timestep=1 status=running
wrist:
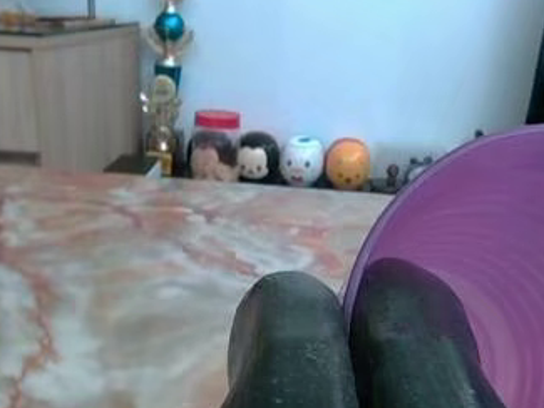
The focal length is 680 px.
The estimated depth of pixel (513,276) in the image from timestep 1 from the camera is 14.5 centimetres.
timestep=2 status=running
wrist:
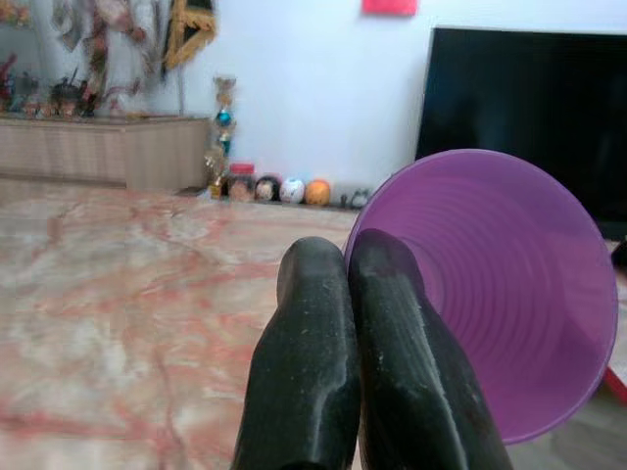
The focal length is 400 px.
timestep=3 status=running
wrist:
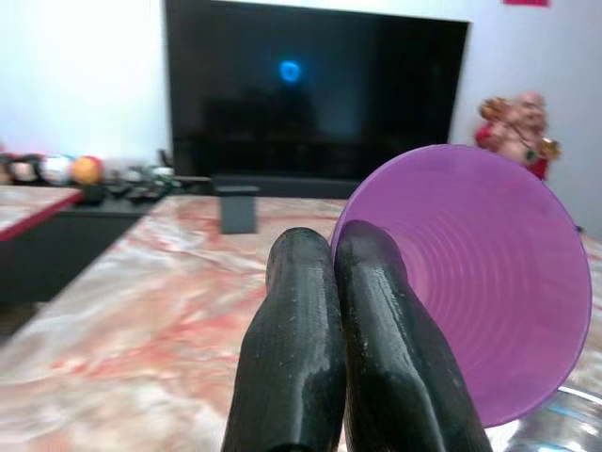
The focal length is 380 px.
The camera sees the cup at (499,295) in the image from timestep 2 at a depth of 13.6 centimetres.
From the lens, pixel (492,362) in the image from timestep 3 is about 11.9 centimetres away.
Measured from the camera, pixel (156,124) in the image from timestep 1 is 151.7 centimetres away.
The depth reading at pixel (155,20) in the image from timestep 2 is 150.8 centimetres.
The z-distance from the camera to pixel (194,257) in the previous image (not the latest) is 64.2 centimetres.
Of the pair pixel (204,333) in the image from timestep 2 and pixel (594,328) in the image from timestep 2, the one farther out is pixel (204,333) in the image from timestep 2.
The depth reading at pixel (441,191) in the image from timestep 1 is 11.9 centimetres.
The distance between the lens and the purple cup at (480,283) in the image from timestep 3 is 13.8 centimetres.
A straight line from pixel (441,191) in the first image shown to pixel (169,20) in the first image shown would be 149.1 centimetres long.
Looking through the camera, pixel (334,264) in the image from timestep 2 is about 8.2 centimetres away.
